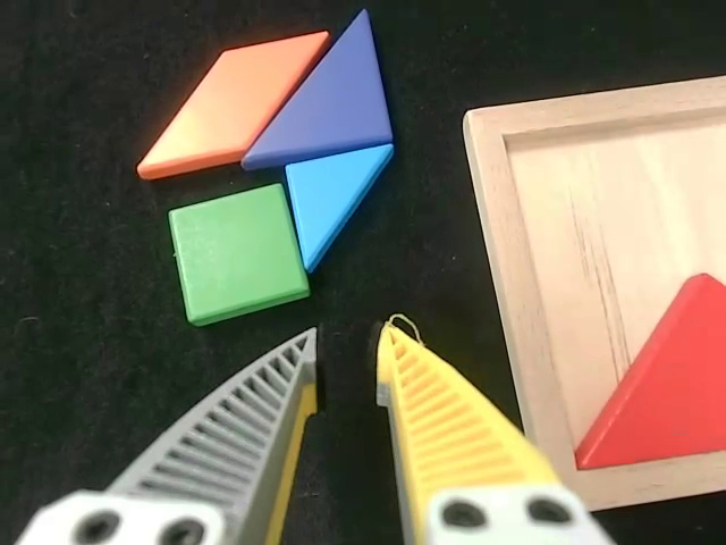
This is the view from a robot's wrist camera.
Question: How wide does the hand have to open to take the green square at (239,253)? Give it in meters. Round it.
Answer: The green square at (239,253): about 0.03 meters.

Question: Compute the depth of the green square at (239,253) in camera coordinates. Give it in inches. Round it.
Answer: The green square at (239,253) sits about 6 inches away.

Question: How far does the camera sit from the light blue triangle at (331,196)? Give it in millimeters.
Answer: 151 millimeters.

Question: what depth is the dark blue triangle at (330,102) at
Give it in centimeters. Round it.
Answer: Somewhere near 16 centimeters.

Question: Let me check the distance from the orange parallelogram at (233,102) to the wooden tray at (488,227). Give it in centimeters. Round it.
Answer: approx 9 centimeters

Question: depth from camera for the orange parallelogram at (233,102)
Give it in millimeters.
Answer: Maybe 159 millimeters.

